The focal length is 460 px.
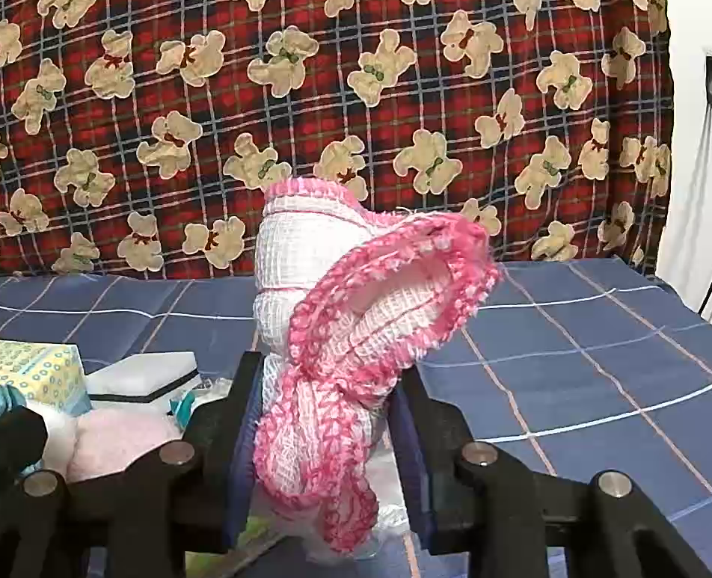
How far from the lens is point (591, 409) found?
10.96 inches

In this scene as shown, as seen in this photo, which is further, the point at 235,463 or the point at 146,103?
the point at 146,103

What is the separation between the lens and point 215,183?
47.3 centimetres

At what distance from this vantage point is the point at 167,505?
2.57 inches

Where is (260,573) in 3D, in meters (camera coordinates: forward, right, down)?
(0.175, -0.040, 0.129)

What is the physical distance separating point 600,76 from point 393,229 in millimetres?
526

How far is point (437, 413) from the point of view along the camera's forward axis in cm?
9.7

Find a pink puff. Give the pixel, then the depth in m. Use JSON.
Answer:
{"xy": [123, 441], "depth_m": 0.205}

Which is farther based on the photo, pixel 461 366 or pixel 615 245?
pixel 615 245

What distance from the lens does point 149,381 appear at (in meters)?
0.25

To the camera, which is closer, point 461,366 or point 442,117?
point 461,366

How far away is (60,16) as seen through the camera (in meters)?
0.35

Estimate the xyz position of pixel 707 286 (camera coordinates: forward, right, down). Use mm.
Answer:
(596, 580, 12)

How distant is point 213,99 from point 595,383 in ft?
1.44

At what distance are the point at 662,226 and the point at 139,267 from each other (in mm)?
675

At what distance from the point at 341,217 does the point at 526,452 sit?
0.656 ft

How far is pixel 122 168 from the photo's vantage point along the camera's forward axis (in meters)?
0.44

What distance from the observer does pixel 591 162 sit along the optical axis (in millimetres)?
508
